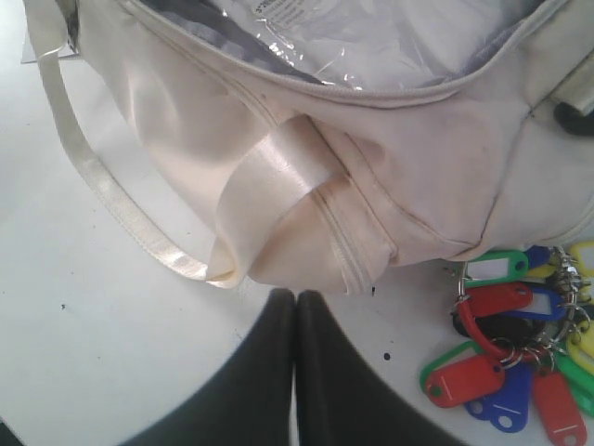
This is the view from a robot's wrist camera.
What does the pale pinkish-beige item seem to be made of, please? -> Smooth, shiny fabric
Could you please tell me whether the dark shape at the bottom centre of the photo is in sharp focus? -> No, it looks blurry, while the items behind it are clearer.
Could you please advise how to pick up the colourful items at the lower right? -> Lift gently so the rings don't snag
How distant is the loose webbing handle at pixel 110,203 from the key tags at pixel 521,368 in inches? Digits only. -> 11.9
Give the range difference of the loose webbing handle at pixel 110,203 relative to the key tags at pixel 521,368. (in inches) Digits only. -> 2.8
